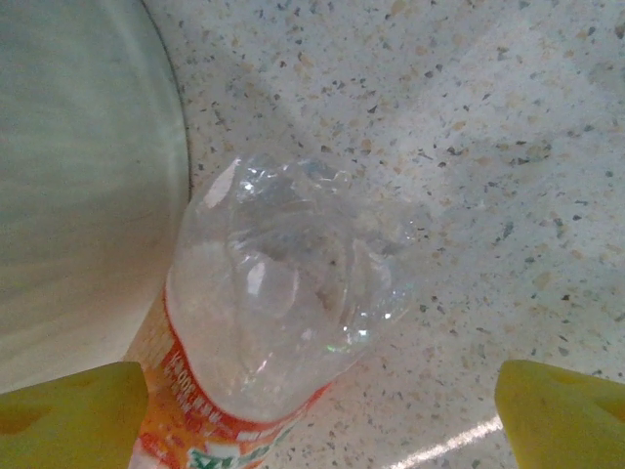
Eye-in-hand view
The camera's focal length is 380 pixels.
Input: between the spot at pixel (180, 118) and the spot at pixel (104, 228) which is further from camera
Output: spot at pixel (180, 118)
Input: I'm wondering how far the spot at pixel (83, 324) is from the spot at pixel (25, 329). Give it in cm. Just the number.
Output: 2.1
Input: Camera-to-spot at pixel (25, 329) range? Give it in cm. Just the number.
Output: 10.2
